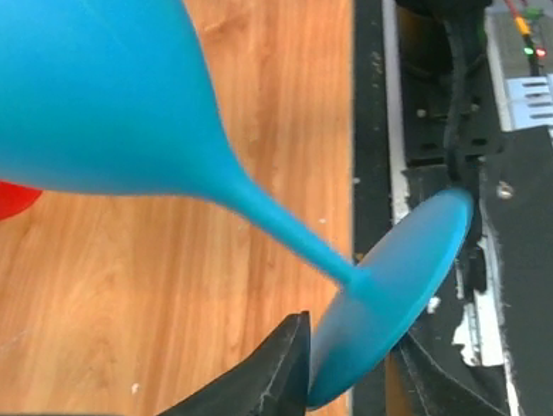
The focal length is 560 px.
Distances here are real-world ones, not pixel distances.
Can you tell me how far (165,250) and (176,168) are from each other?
27.5cm

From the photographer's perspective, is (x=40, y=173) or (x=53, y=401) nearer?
(x=40, y=173)

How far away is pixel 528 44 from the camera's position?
42.4 centimetres

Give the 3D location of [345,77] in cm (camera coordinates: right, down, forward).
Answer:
(5.6, -10.4, 45.3)

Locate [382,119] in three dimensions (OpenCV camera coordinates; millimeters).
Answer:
(81, -67, 425)

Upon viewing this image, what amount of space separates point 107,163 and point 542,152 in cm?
32.4

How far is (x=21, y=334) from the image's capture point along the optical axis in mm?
398

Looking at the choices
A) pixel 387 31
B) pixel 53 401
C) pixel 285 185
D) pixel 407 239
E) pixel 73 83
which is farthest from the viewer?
pixel 387 31

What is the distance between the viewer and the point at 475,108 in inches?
15.66

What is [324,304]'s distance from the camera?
352 millimetres

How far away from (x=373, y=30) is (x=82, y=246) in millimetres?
291

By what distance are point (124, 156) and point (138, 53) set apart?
2.3 cm

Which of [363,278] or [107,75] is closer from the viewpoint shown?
[107,75]

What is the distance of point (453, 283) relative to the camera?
33.8cm

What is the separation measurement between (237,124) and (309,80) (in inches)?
2.71

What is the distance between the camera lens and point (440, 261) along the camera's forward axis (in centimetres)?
12.2

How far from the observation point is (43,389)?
0.37m

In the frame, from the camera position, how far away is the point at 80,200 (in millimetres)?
450

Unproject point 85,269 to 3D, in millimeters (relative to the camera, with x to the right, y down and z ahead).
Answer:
(-135, 45, 414)

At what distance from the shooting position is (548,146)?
0.37 meters

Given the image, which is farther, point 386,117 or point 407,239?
point 386,117

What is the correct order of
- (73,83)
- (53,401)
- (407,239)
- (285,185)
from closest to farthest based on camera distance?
(73,83) < (407,239) < (53,401) < (285,185)

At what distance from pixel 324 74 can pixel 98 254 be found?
224 mm
